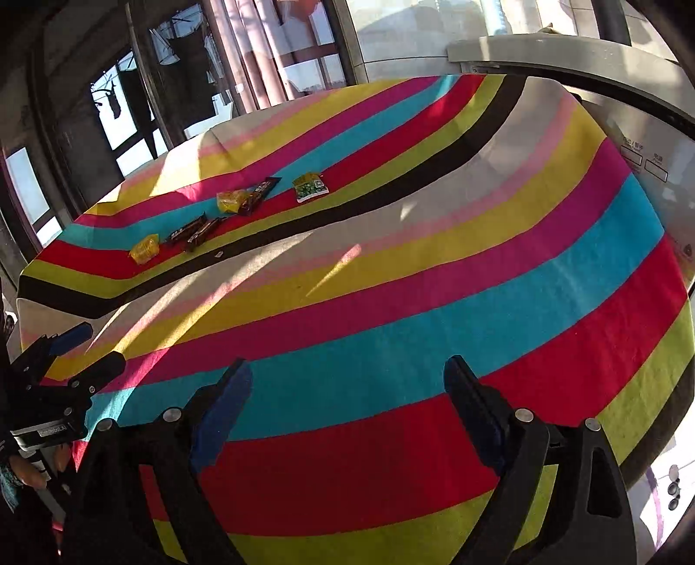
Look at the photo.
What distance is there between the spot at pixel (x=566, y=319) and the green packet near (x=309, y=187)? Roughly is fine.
0.37 m.
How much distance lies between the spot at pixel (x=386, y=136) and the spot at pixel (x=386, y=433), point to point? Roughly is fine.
0.41 m.
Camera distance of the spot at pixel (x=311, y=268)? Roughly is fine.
0.26 m.
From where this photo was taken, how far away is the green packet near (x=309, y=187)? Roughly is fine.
0.38 m.
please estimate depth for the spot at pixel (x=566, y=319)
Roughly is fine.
0.15 m.
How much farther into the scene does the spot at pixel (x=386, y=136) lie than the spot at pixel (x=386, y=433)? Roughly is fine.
0.25 m.
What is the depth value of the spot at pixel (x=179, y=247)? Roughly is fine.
0.41 m.
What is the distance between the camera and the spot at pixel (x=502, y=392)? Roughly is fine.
0.13 m.
